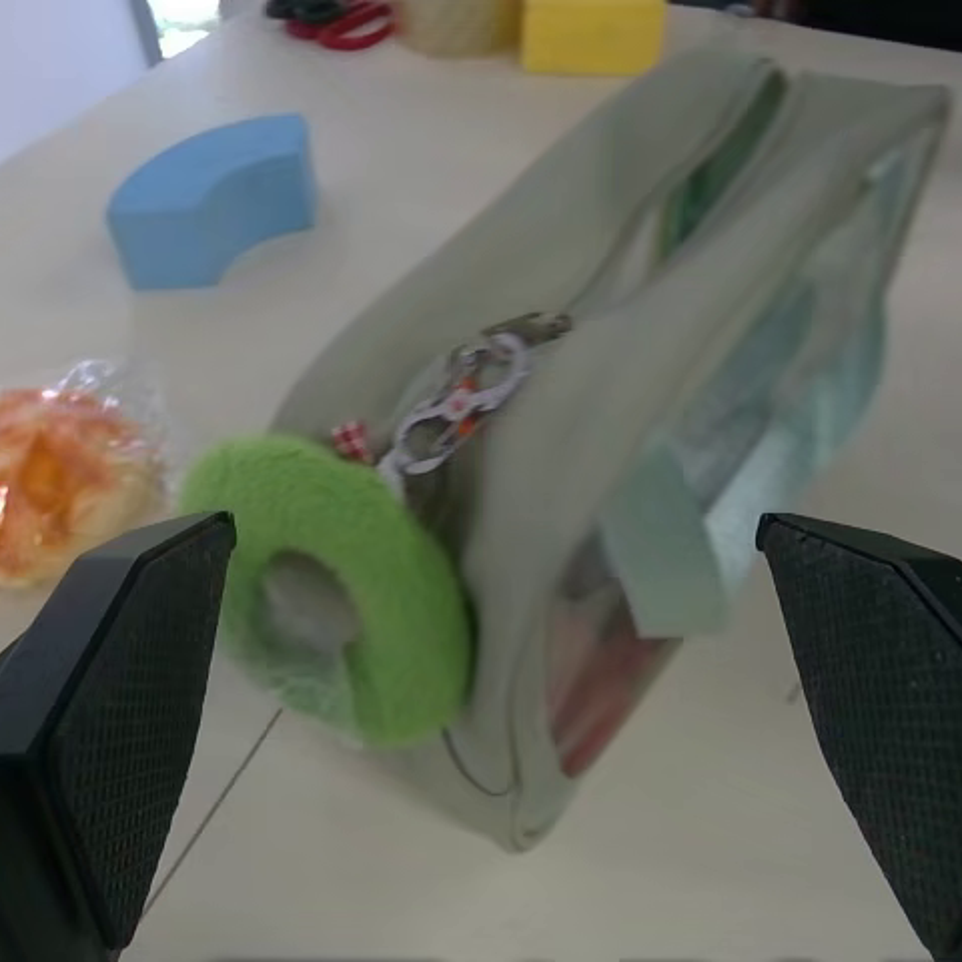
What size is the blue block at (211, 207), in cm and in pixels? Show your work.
Real span ≈ 11.8 cm
Opposite edges: (114, 242), (312, 171)
Apparent span = √((312 − 114)² + (242 − 171)²) = 210 px
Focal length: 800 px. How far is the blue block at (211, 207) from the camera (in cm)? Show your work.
Distance from the camera = focal length × real span ÷ apparent span = 800 × 11.8 ÷ 210 = 45.0 cm
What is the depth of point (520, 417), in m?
0.165
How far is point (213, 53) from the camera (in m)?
0.632
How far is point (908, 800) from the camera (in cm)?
7.2
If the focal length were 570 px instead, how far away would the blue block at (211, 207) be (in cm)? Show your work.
Distance from the camera = focal length × real span ÷ apparent span = 570 × 11.8 ÷ 210 = 32.0 cm
